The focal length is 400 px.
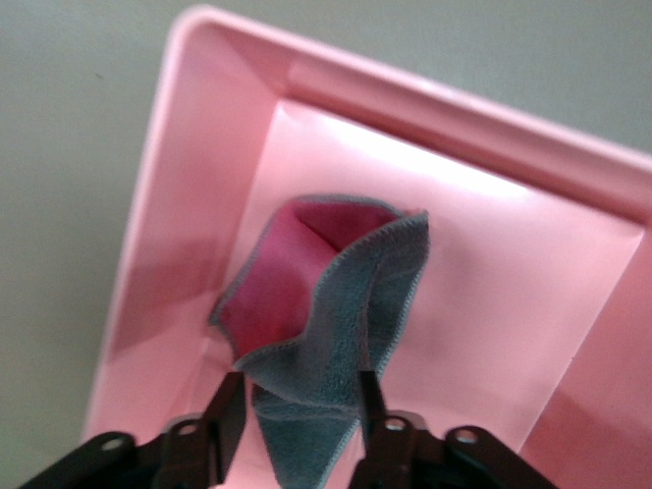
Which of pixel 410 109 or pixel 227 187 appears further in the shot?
pixel 227 187

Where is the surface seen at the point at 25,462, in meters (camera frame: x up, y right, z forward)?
(-0.186, -0.261, 0.337)

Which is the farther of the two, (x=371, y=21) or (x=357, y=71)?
(x=371, y=21)

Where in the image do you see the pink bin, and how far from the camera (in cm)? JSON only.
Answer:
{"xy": [205, 131], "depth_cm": 17.8}

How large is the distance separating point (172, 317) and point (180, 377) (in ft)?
0.228

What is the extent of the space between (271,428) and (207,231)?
5.30 inches

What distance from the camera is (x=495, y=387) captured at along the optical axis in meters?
0.247

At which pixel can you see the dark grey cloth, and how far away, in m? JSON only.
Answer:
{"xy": [335, 306], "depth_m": 0.202}

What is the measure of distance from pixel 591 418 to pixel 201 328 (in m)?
0.241

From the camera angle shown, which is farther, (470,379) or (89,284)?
(89,284)

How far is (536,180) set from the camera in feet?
0.722

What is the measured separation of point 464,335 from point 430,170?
0.104 m

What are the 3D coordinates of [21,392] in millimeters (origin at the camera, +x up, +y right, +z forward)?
(-121, -252, 321)

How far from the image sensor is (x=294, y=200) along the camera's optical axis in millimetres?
242

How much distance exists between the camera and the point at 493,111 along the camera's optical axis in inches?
4.95

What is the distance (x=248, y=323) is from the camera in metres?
0.256

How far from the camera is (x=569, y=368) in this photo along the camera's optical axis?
238 mm

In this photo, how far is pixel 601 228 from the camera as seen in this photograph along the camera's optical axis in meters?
0.219

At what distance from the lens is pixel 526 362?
0.240 metres
